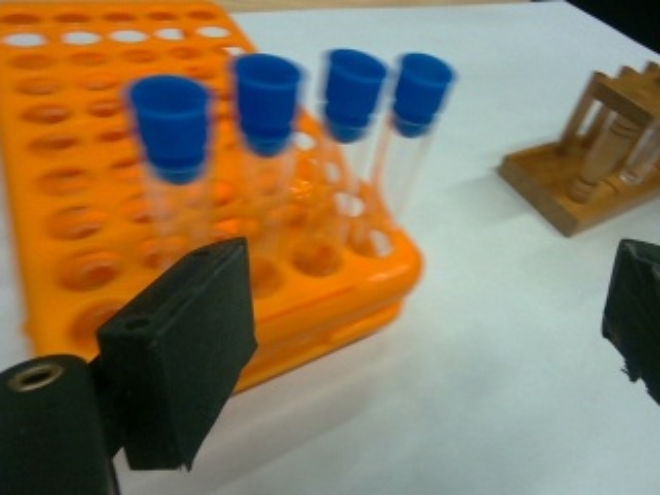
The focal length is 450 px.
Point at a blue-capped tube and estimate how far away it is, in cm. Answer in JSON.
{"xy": [425, 77], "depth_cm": 12.1}
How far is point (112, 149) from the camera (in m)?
0.180
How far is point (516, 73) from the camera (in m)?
0.426
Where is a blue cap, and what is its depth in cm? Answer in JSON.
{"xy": [170, 100], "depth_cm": 9.3}
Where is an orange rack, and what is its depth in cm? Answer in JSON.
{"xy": [67, 50], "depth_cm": 22.0}
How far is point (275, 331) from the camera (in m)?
0.143
